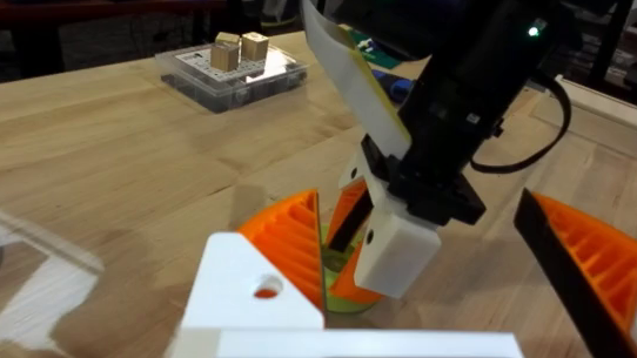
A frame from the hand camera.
shallower of the spot at (384, 2) and the spot at (434, 224):
The spot at (384, 2)
shallower of the spot at (24, 277) and the spot at (570, 88):
The spot at (24, 277)
shallower of the spot at (230, 218) and the green disc at (342, 301):
The green disc at (342, 301)
shallower of the spot at (152, 102) and the spot at (165, 32):
The spot at (152, 102)
distance the spot at (165, 32) to the green disc at (342, 301):
2.70 meters
